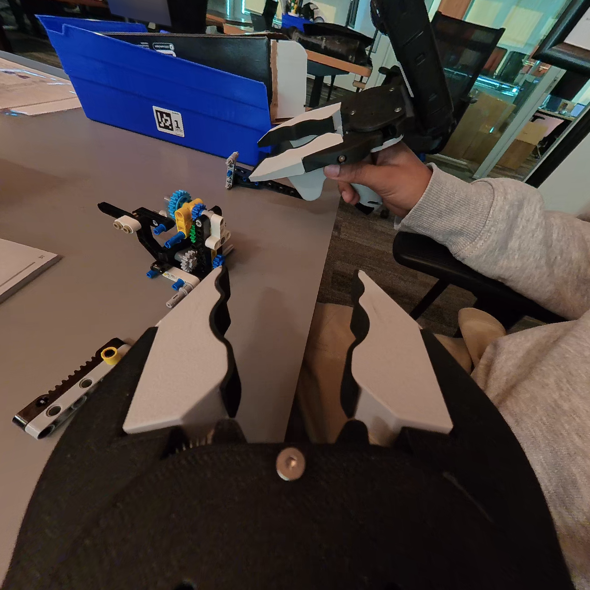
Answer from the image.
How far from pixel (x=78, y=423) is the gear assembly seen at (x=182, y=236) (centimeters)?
Best guess: 14.9cm.
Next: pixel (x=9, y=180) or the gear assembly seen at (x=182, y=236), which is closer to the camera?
Going with the gear assembly seen at (x=182, y=236).
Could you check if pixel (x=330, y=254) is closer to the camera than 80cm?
Nope.
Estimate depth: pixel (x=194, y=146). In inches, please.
I'd say 14.7in.
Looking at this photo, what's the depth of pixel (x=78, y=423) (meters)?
The depth is 0.061m.
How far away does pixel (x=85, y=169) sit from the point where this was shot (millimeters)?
It's roughly 282mm from the lens.
